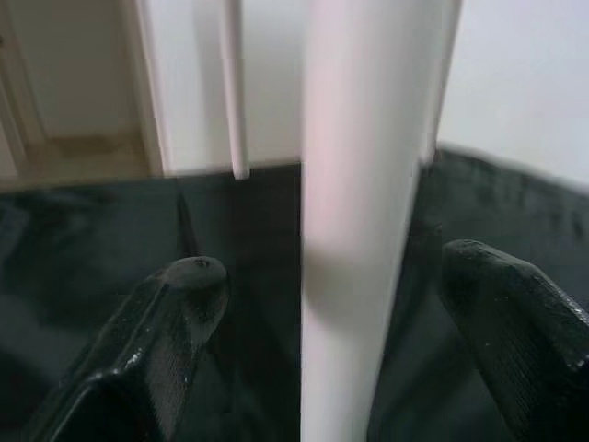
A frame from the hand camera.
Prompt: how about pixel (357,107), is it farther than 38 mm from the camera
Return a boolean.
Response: true

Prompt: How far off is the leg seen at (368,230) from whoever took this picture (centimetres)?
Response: 9.7 cm

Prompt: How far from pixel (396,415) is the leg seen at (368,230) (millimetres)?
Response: 100 mm

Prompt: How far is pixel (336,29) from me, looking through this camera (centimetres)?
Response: 7.8 cm

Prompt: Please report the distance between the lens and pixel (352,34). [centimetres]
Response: 7.6 cm

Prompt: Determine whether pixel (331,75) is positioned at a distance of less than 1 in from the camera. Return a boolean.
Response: false

